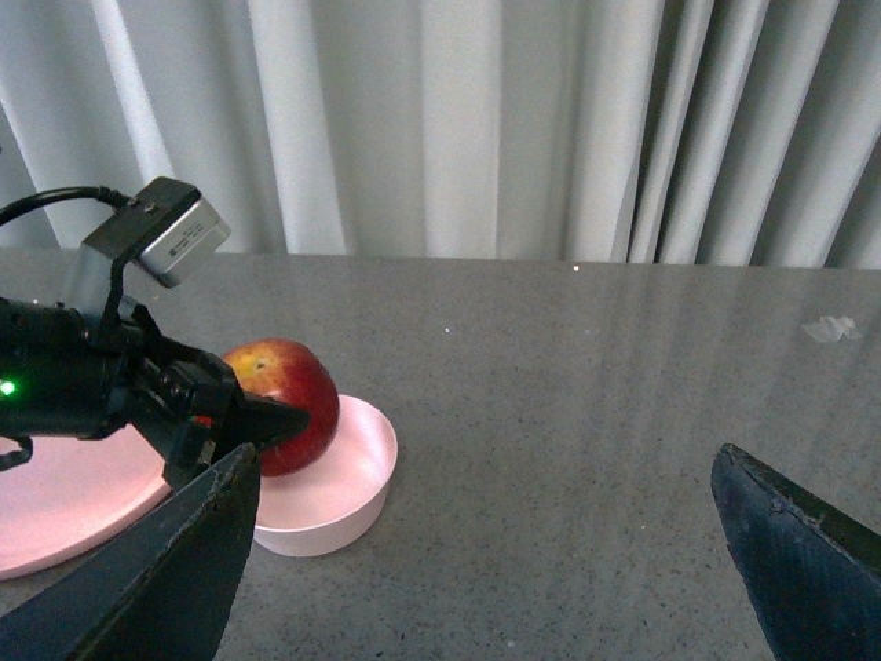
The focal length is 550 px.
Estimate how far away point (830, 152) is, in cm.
61.9
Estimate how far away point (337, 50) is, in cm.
62.6
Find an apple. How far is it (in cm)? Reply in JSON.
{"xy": [273, 368], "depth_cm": 34.6}
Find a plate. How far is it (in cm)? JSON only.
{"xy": [80, 492], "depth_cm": 40.2}
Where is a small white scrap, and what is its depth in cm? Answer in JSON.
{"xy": [830, 329], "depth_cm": 58.6}
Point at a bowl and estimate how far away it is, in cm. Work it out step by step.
Position in the image: (317, 508)
Opposite edges: (271, 550), (390, 424)
Apparent span = sqrt((390 - 271)^2 + (550 - 424)^2) = 173 px
Actual span: about 11.4 cm
Distance from the camera = focal length * actual span / apparent span = 550 * 11.4 / 173 = 36.2 cm
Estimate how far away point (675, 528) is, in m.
0.371
